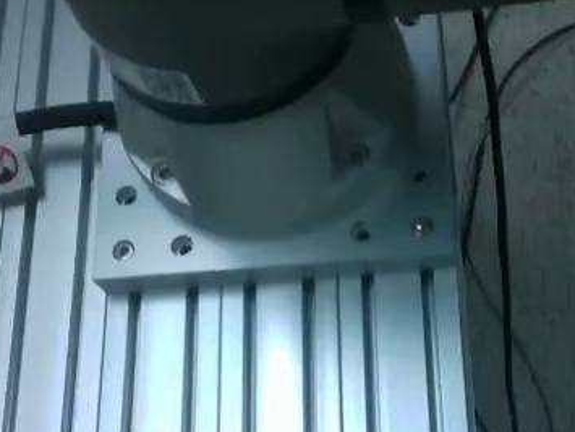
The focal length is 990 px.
depth from camera for the spot at pixel (470,258)
A: 1351 mm
B: 2032 mm
C: 3055 mm
Answer: A
Given the spot at pixel (266,128) and the spot at pixel (541,237), return the one farther from the camera.
A: the spot at pixel (266,128)
B: the spot at pixel (541,237)
Answer: B
Taking 900 mm as the threshold, is the aluminium platform near (274,418) beyond it from the camera?
A: Yes
B: No
Answer: B
quick q: the spot at pixel (532,73) farther from cam than the spot at pixel (89,360)?
A: No
B: Yes
Answer: B
In this picture, how far from the camera is the spot at pixel (376,277)?
A: 254 mm
B: 495 mm
Answer: B
